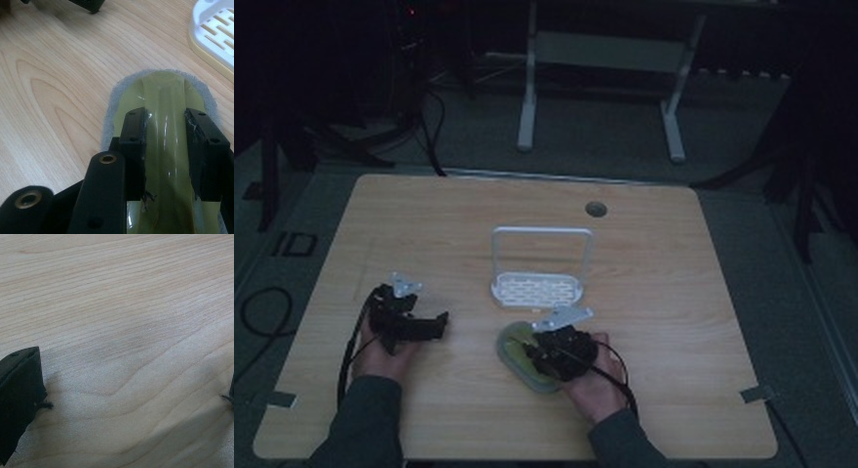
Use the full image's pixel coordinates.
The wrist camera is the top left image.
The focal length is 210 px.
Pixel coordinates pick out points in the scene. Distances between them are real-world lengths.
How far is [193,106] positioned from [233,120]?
67 mm

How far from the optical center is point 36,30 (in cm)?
22.1

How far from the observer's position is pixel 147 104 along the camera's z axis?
10.1cm

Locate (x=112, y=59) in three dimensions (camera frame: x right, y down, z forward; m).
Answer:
(-0.003, -0.052, 0.194)

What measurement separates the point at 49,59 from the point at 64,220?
168 millimetres

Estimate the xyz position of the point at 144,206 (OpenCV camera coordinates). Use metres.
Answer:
(0.012, 0.039, 0.091)

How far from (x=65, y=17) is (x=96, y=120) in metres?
0.125

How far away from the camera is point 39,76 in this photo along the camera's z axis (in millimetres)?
196

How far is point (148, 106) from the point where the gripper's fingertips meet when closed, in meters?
0.017

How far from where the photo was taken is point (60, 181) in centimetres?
15.2

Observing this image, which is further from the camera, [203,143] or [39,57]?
[39,57]

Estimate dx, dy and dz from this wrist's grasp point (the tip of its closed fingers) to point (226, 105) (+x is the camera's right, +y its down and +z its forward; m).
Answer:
(0.065, -0.016, 0.051)

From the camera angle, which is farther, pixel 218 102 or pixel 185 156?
pixel 218 102

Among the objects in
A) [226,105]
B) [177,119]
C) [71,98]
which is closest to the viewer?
[177,119]

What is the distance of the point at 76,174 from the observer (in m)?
0.153

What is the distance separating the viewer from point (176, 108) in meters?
0.098

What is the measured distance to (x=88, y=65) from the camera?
0.638 feet

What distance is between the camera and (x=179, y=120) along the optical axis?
3.77 inches

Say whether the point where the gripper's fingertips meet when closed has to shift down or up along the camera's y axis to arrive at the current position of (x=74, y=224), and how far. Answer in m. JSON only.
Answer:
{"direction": "down", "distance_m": 0.018}

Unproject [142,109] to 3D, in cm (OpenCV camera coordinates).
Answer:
(1.3, -0.4, 10.3)

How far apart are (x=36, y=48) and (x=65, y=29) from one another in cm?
3.4

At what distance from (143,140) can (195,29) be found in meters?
0.138

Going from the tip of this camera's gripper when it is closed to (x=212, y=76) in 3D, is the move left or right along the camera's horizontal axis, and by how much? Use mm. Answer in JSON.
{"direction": "right", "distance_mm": 60}

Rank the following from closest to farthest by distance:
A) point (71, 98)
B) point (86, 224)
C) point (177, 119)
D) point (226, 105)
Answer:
point (86, 224) → point (177, 119) → point (226, 105) → point (71, 98)

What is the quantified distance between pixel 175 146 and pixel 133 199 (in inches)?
1.12

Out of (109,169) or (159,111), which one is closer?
(109,169)

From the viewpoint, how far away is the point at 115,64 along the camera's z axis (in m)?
0.191
